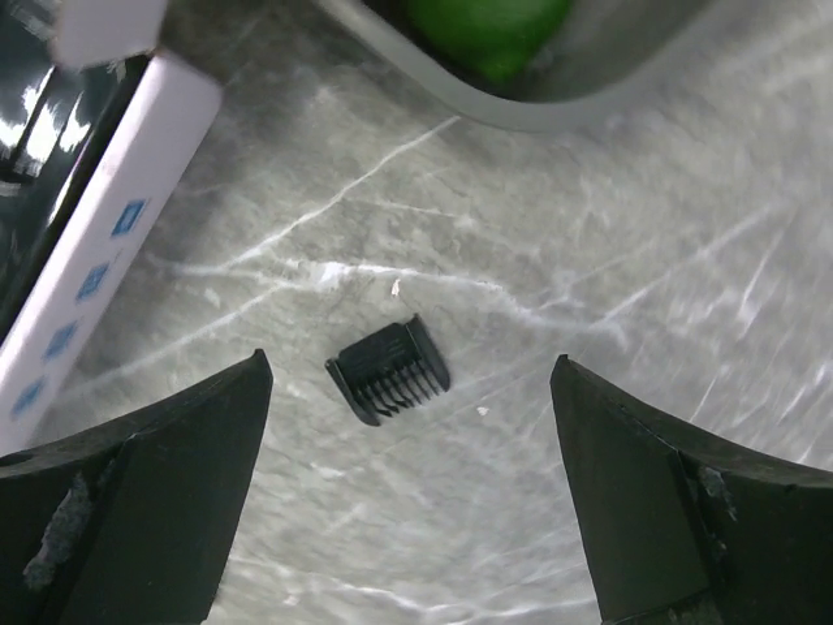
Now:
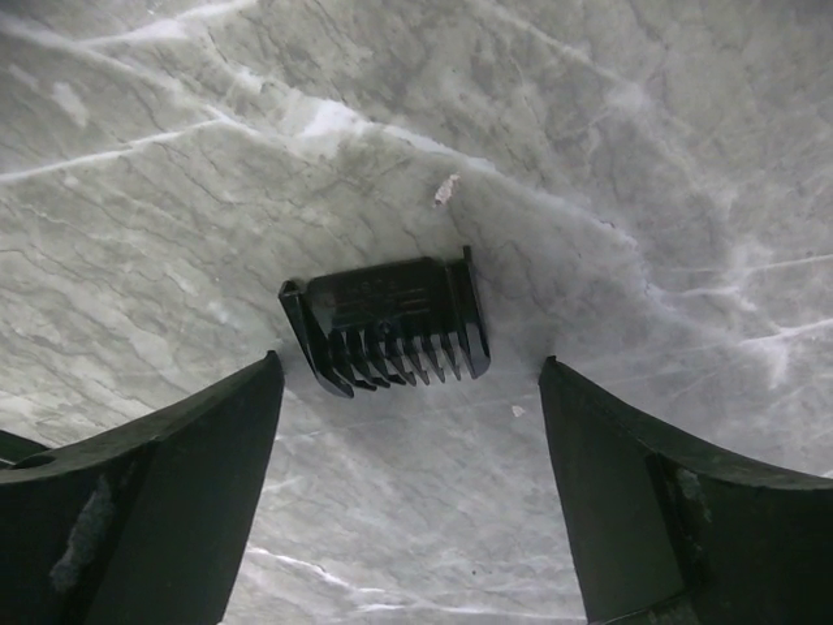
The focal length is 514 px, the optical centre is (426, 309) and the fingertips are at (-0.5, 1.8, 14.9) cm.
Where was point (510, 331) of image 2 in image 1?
[456, 357]
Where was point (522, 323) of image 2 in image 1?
[461, 350]
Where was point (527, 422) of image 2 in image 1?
[492, 417]
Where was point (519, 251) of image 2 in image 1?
[444, 309]
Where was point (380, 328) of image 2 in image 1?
[382, 368]
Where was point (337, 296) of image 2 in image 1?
[355, 356]
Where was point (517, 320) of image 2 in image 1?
[458, 349]
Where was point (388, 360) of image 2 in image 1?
[392, 388]
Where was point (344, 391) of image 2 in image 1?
[374, 421]
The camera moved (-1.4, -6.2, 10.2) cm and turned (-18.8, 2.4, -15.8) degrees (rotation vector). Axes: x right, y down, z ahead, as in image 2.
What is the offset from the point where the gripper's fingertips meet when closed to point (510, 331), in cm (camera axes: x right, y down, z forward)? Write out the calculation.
Same point in image 1: (456, 357)
Lens distortion: small
Corrected for the turn = (456, 357) rotated by (18.8, -2.4, 15.8) degrees = (444, 192)
Disparity in y = 192 - 331 = -139 px
Pixels from centre = 192 - 309 = -117 px
Depth = (focal length * move down - pixels from centre * move ahead) / disparity = (514 * (-6.2) - (-117) * 10.2) / (-139) = (-3186.8 - (-1193.4)) / (-139) = -1993.4 / (-139) = 14.3 cm
Right of the camera = (x - centre x) * depth / focal length = (510 - 426) * 14.3 / 514 = 2.3 cm
Down from the camera = (y - centre y) * depth / focal length = (331 - 309) * 14.3 / 514 = 0.6 cm
Offset = (right, down, depth) - fingertips = (2.3, 0.6, 14.3) - (-0.5, 1.8, 14.9) = (2.8, -1.2, -0.6) cm
Between the fingers? maybe
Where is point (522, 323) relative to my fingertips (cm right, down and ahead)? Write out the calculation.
Same point in image 1: (461, 350)
Lens distortion: small
Corrected for the turn = (461, 350) rotated by (18.8, -2.4, 15.8) degrees = (451, 186)
Disparity in y = 186 - 323 = -137 px
Pixels from centre = 186 - 309 = -123 px
Depth = (focal length * move down - pixels from centre * move ahead) / disparity = (514 * (-6.2) - (-123) * 10.2) / (-137) = (-3186.8 - (-1254.6)) / (-137) = -1932.2 / (-137) = 14.1 cm
Right of the camera = (x - centre x) * depth / focal length = (522 - 426) * 14.1 / 514 = 2.6 cm
Down from the camera = (y - centre y) * depth / focal length = (323 - 309) * 14.1 / 514 = 0.4 cm
Offset = (right, down, depth) - fingertips = (2.6, 0.4, 14.1) - (-0.5, 1.8, 14.9) = (3.1, -1.4, -0.8) cm
Between the fingers? maybe
